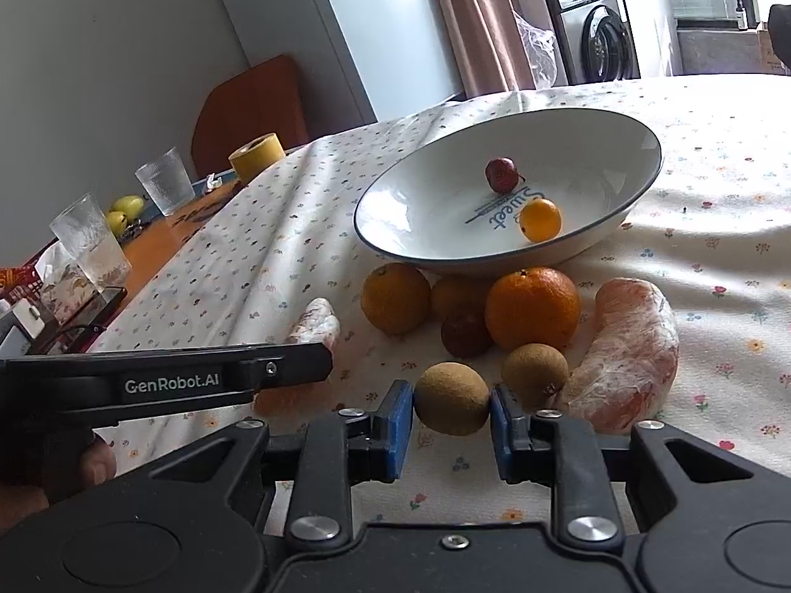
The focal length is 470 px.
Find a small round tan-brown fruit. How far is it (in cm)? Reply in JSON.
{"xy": [449, 394], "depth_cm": 13.3}
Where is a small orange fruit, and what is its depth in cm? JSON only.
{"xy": [534, 303], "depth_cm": 19.9}
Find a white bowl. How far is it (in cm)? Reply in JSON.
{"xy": [432, 211], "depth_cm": 34.5}
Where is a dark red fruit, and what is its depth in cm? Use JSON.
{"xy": [502, 174], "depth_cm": 32.7}
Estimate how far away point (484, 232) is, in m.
0.305
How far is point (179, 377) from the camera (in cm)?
12.0
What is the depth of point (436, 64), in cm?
120.0
